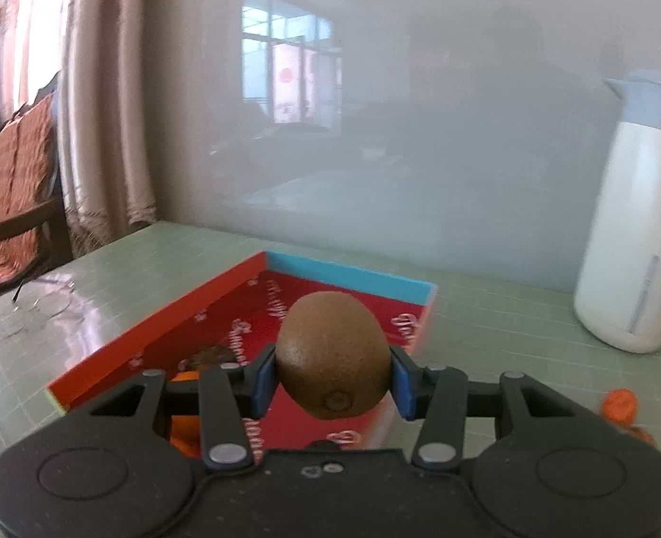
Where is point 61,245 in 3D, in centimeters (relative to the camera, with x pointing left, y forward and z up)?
(62.2, 64.7, 5.3)

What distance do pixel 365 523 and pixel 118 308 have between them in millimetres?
381

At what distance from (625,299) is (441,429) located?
30.0 cm

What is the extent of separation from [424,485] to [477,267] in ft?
1.37

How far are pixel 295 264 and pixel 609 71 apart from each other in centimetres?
41.6

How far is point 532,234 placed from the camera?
379mm

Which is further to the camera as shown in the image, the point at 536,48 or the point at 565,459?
the point at 536,48

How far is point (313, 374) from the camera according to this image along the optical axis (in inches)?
4.10

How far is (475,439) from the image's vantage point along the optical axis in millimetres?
197

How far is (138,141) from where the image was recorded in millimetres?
579

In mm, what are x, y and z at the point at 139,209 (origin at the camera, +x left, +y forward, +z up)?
(379, 625, 118)

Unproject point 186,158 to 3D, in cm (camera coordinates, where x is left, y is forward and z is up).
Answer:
(27.0, 60.5, 20.7)

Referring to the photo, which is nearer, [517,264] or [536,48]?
[536,48]

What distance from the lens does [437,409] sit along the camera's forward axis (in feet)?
0.23

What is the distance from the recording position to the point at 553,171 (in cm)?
34.2

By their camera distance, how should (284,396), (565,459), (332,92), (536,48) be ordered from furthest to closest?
(332,92), (536,48), (284,396), (565,459)

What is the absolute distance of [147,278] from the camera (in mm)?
406

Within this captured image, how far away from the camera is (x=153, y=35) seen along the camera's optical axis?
545mm

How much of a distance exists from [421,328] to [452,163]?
26.0 cm

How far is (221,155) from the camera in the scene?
564 millimetres

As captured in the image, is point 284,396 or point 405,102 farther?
point 405,102

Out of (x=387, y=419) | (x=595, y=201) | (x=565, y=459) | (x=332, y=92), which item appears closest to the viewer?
(x=565, y=459)

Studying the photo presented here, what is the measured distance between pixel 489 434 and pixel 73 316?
412mm
